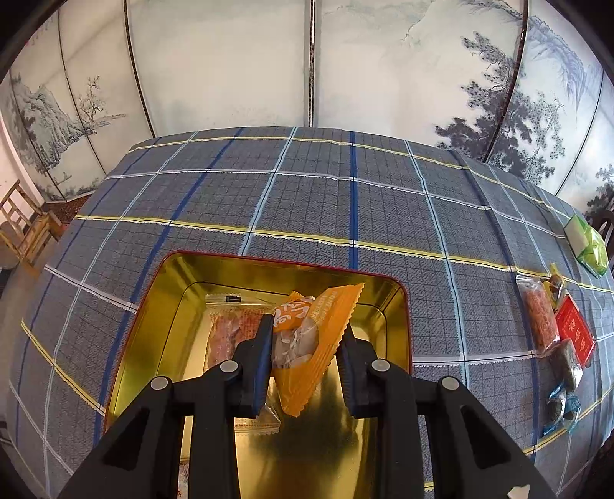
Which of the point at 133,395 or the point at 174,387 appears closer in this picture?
the point at 174,387

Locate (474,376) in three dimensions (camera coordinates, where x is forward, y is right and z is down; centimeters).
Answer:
(14.8, 14.6, 10.0)

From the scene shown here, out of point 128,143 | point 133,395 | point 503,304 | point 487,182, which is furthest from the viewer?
point 128,143

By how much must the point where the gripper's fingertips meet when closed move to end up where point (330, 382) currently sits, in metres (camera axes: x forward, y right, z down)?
(0.025, 0.019, 0.053)

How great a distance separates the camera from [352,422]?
137mm

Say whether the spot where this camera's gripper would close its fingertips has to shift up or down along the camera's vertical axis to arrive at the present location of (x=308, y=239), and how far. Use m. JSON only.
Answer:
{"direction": "up", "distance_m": 0.056}

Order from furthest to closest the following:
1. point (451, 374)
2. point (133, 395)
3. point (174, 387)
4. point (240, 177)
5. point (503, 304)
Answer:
point (240, 177), point (503, 304), point (451, 374), point (133, 395), point (174, 387)

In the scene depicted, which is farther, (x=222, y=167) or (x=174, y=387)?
(x=222, y=167)

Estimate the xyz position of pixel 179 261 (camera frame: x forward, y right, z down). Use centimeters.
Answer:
(16.2, -9.6, 0.1)

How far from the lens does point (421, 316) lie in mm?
185

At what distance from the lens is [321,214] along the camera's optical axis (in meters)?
0.253

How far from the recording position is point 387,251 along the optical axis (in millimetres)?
225

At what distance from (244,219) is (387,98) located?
464mm

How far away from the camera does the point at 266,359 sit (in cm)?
8.4

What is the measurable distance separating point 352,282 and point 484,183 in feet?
1.213

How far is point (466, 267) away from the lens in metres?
0.214

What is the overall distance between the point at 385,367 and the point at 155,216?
300mm

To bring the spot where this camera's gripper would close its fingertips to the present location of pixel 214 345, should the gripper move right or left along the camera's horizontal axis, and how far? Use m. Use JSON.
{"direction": "left", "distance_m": 0.062}

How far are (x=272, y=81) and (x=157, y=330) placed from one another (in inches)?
21.96

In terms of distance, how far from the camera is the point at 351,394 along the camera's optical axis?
0.065 metres

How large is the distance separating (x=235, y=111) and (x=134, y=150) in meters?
0.276

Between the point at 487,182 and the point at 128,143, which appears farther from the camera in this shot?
the point at 128,143

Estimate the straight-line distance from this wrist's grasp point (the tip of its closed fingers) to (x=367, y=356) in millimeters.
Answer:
54

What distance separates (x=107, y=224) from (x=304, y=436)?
35.7 centimetres

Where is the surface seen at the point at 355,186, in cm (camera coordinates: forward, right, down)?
(28.4, 6.3, -9.4)

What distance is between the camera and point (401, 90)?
0.408 metres

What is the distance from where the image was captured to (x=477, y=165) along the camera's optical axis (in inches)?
14.08
